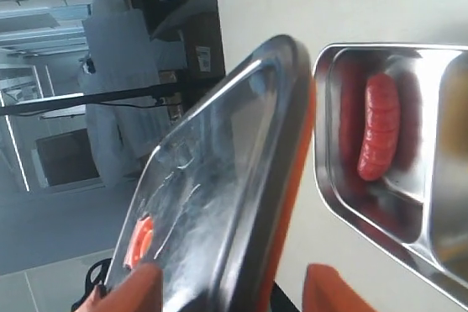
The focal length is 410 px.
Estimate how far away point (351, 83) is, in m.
0.379
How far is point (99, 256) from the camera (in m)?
1.673
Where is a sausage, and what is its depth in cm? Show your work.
Position in the image: (379, 143)
Opposite edges: (374, 179), (386, 74)
Apparent span = √((386 − 374)² + (179 − 74)²) = 106 px
True span ≈ 9.5 cm
Depth = focal length × true span / apparent span = 410 × 9.5 / 106 = 36.7 cm
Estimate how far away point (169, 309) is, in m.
0.127
